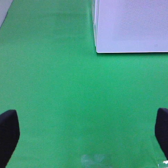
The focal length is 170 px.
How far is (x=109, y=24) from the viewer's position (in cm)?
44.3

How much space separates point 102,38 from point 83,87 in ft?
0.493

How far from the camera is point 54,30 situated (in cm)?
62.5

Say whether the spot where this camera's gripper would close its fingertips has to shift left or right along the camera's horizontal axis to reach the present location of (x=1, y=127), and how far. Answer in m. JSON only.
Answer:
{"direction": "left", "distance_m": 0.049}

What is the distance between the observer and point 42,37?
60.0 centimetres

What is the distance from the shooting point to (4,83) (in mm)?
468

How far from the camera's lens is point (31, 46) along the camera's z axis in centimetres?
57.0

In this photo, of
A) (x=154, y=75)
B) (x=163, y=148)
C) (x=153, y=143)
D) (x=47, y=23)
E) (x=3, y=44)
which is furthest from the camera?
(x=47, y=23)

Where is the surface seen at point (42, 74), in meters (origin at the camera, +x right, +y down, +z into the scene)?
(-0.117, -0.027, 0.487)

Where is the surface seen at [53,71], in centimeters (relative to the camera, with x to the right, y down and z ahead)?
(-8.7, -3.7, 49.3)

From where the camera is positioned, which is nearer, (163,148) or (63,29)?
(163,148)

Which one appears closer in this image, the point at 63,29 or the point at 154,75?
the point at 154,75

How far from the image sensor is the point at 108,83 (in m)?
0.459

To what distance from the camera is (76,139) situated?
14.37 inches

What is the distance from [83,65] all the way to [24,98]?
18.5 cm

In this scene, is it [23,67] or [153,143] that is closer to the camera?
[153,143]

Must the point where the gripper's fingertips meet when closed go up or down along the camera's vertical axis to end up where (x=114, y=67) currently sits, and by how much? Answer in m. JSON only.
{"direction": "up", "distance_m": 0.074}

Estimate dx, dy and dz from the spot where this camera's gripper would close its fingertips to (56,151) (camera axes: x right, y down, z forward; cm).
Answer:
(-5.6, 10.7, 22.9)

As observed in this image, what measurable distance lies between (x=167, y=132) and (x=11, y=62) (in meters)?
0.502

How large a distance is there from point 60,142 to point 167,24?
39.7cm

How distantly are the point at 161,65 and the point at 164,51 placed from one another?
6.2 centimetres

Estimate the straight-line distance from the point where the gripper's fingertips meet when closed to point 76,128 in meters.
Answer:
0.269

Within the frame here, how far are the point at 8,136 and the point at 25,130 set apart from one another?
0.293m

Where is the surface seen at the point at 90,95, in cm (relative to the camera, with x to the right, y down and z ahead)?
(1.6, 2.9, 43.6)

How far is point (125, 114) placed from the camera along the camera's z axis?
1.306 ft

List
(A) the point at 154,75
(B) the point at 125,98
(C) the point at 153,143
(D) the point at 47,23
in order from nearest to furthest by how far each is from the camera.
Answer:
(C) the point at 153,143
(B) the point at 125,98
(A) the point at 154,75
(D) the point at 47,23

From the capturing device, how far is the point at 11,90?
45.2cm
